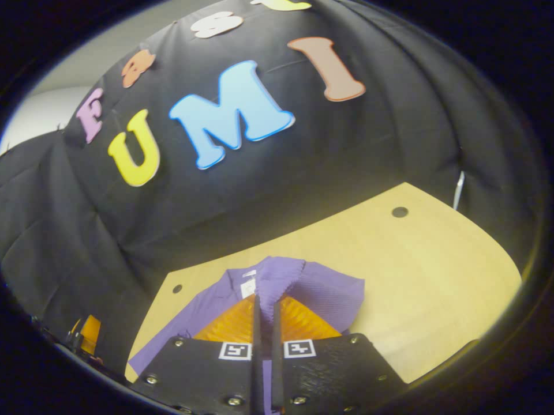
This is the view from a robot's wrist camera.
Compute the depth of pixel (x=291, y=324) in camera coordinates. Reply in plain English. Measured from the camera, pixel (x=291, y=324) is 8.0cm away.
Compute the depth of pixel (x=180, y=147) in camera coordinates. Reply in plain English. Measured from the camera, pixel (x=180, y=147) is 52.1cm away.
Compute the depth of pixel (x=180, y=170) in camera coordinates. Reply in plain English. Measured from the camera, pixel (x=180, y=170) is 55.3cm away.
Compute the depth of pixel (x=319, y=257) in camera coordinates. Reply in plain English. Measured from the camera, pixel (x=319, y=257) is 47.2cm away.
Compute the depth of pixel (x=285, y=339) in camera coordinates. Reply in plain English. Measured from the camera, pixel (x=285, y=339) is 6.4cm away.
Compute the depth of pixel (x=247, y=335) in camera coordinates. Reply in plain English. Measured from the camera, pixel (x=247, y=335) is 6.7cm away.
